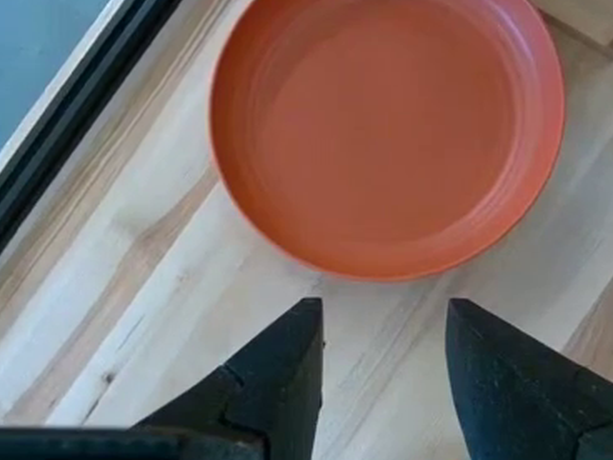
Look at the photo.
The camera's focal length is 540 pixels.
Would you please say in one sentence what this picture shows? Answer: A robot gripper's two dark fingers point towards an empty, round orange-red plate on a light wooden surface.
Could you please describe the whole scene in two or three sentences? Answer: The view looks down on a pale wooden surface with visible grain, where an empty round orange-red plate lies near the top. Two dark gripper fingers reach in from the bottom edge, with a gap between them. At the upper left, a black and light-coloured edge borders a blue-grey area, and a bit of a light wooden object shows in the top right corner.
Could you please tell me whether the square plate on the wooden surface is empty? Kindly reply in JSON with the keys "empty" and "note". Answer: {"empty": true, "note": "The plate is round, not square."}
I'd like to know the distance between the point at x=60, y=382 and the orange-red plate located at x=388, y=99. (in inches) Roughly is fine. Answer: 11 inches.
Given the point at x=490, y=300 and the point at x=35, y=364, return the one farther from the camera. Answer: The point at x=35, y=364.
